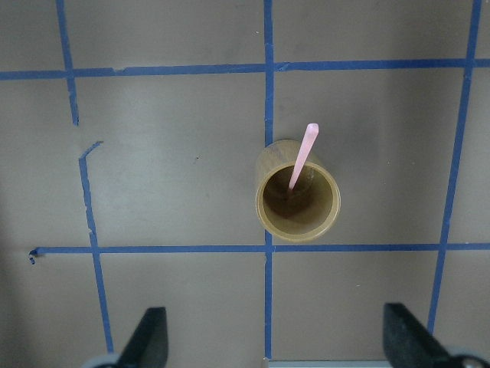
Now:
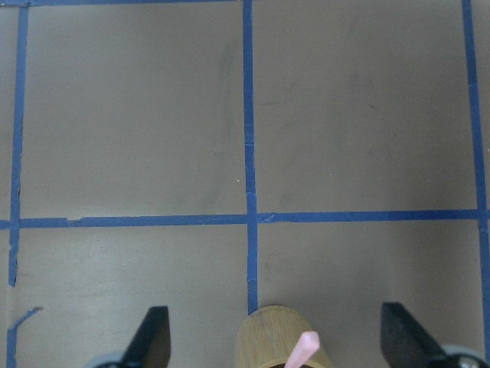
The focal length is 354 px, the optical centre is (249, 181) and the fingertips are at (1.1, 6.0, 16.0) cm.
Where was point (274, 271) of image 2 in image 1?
[287, 112]
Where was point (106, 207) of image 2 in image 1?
[145, 58]
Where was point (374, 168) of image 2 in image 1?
[378, 20]
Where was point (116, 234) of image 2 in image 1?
[155, 81]
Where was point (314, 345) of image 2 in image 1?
[316, 130]
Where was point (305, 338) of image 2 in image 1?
[309, 127]
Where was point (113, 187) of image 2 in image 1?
[149, 40]
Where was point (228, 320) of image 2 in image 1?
[249, 151]
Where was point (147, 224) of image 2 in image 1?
[180, 72]
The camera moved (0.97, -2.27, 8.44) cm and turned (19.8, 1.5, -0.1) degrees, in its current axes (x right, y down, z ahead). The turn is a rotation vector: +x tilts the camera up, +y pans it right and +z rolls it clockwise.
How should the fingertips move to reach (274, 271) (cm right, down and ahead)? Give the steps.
Match in image 1: (287, 112)
Lens distortion: small
With the camera's turn undone = (287, 112) rotated by (-19.8, -1.5, 0.1) degrees = (277, 236)
Disparity in y = 236 - 271 = -35 px
Pixels from centre = 236 - 181 = 55 px
Depth = (focal length · move down - pixels from centre · move ahead) / disparity = (354 · (-2.27) - 55 · 8.44) / (-35) = (-803.58 - 464.2) / (-35) = -1267.78 / (-35) = 36.2 cm
Right of the camera = (x - centre x) · depth / focal length = (274 - 249) · 36.2 / 354 = 2.6 cm
Down from the camera = (y - centre y) · depth / focal length = (271 - 181) · 36.2 / 354 = 9.2 cm
Offset = (right, down, depth) - fingertips = (2.6, 9.2, 36.2) - (1.1, 6.0, 16.0) = (1.5, 3.2, 20.2) cm
Would closing now pinch that exact spot? no
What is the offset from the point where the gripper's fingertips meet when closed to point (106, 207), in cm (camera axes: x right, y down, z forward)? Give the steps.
Match in image 1: (145, 58)
Lens distortion: small
With the camera's turn undone = (145, 58) rotated by (-19.8, -1.5, 0.1) degrees = (141, 184)
Disparity in x = 141 - 106 = 35 px
Pixels from centre = 141 - 249 = -108 px
Depth = (focal length · move right - pixels from centre · move ahead) / disparity = (354 · 0.97 - (-108) · 8.44) / 35 = (343.38 - (-911.52)) / 35 = 1254.9 / 35 = 35.9 cm
Right of the camera = (x - centre x) · depth / focal length = (106 - 249) · 35.9 / 354 = -14.5 cm
Down from the camera = (y - centre y) · depth / focal length = (207 - 181) · 35.9 / 354 = 2.6 cm
Offset = (right, down, depth) - fingertips = (-14.5, 2.6, 35.9) - (1.1, 6.0, 16.0) = (-15.6, -3.4, 19.9) cm
Would closing now pinch that exact spot? no
